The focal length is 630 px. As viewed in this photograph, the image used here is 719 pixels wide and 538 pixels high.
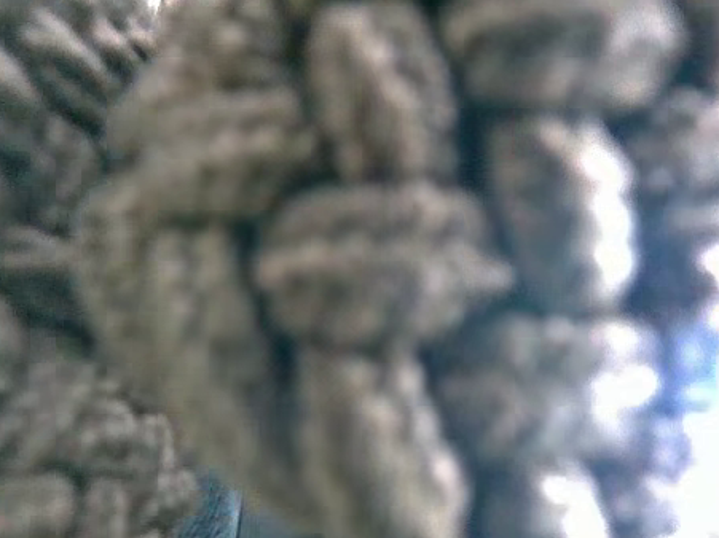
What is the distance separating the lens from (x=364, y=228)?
0.231ft

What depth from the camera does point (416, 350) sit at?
0.071 m

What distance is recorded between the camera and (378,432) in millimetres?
69

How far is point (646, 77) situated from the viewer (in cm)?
6.2

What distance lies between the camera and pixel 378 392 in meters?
0.070

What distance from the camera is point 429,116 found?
0.066 metres

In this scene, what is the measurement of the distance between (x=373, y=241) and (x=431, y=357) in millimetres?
15

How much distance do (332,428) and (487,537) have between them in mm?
20

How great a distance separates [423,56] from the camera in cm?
6.7

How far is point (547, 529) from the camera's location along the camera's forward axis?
6.2 cm

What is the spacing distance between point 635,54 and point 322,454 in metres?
0.054

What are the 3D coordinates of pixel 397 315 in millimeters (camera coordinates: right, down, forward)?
(4, 5, 70)

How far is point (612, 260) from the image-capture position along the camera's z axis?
6.4 cm

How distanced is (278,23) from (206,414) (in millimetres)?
47

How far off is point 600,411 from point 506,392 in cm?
1.0

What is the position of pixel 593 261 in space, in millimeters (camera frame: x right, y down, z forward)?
(24, -1, 63)

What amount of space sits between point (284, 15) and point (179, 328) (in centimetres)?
3.9

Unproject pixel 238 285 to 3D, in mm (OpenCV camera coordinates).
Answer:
(-15, 2, 76)
